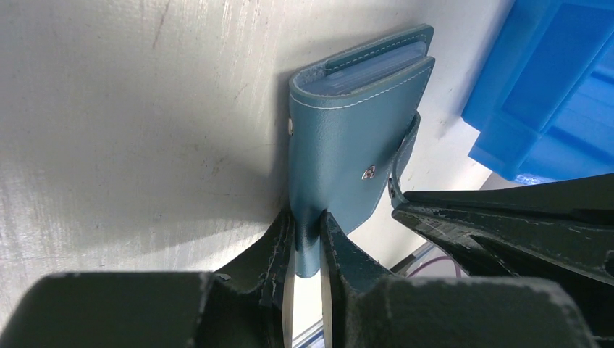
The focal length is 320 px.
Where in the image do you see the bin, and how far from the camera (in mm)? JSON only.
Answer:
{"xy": [550, 87], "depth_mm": 177}

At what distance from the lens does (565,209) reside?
0.106 meters

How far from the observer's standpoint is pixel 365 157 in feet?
0.443

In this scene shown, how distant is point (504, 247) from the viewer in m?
0.123

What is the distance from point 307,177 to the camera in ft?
0.385

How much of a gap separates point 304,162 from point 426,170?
0.613ft

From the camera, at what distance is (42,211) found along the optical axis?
0.072 meters

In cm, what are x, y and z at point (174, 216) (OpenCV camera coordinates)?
(-4.4, 1.3, 10.2)

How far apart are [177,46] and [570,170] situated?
258 millimetres

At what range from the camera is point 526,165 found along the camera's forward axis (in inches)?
8.49

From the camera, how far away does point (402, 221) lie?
0.150m

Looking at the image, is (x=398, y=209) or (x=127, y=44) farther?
(x=398, y=209)

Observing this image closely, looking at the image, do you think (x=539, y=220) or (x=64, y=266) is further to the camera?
(x=539, y=220)

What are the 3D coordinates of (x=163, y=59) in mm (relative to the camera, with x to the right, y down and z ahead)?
(-33, -27, 71)

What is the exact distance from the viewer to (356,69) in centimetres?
11.3

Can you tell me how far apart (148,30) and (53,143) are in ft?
0.102

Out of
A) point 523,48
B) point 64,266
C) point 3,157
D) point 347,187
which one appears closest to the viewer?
point 3,157

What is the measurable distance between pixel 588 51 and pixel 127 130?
0.210 meters
